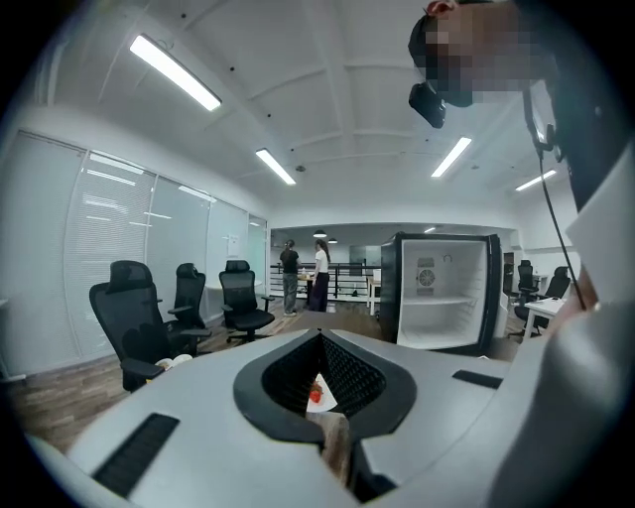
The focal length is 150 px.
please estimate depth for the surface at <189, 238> Roughly 206.1 centimetres from the viewpoint.
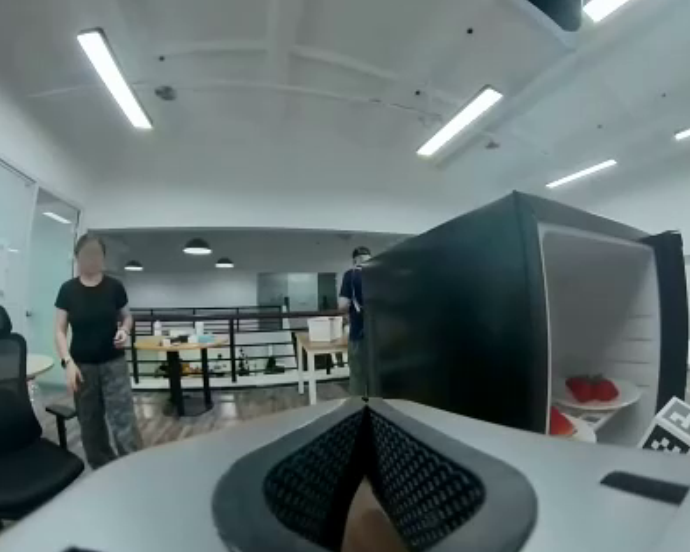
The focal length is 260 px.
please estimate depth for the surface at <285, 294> Roughly 525.4 centimetres from the viewpoint.
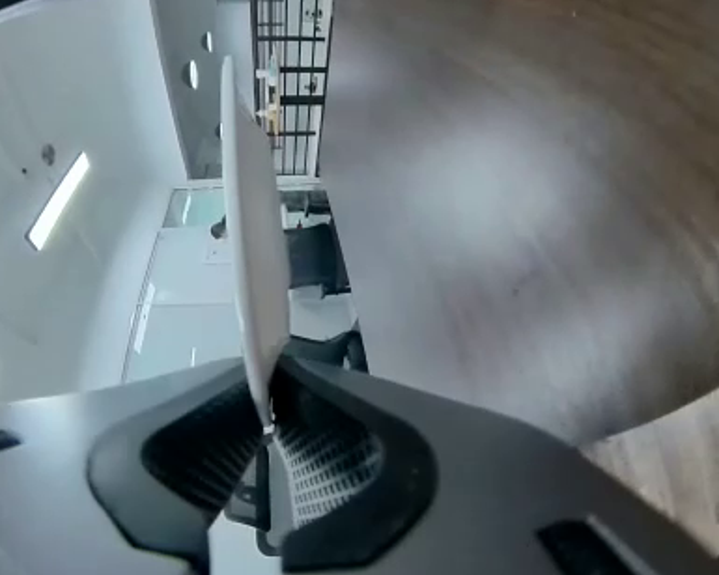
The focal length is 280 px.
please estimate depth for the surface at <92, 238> Roughly 260.0 centimetres from the viewpoint.
